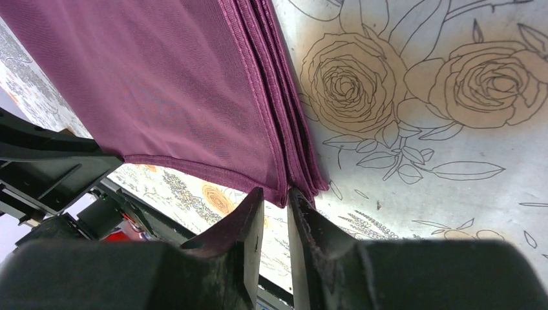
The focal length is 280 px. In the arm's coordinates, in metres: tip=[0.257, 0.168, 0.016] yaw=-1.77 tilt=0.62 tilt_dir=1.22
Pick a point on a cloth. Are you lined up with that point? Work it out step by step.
Cloth: pixel (166, 69)
Spot straight below the gripper: (281, 184)
Error right in the image ≈ -0.083 m
Error up in the image ≈ 0.042 m
Image right, in the arm's axes = (cos(yaw), sin(yaw)) = (cos(-1.77), sin(-1.77)) = (-0.198, -0.980)
Image up, in the arm's axes = (-sin(yaw), cos(yaw)) = (0.980, -0.198)
Move = error right * image right + error up * image up = -0.083 * (-0.198, -0.980) + 0.042 * (0.980, -0.198) = (0.058, 0.073) m
Target = tip + move = (0.257, 0.168) + (0.058, 0.073) = (0.315, 0.241) m
Distance to move = sqrt(0.058^2 + 0.073^2) = 0.093 m
Lined up (within 0.02 m)? 0.093 >= 0.02, so no
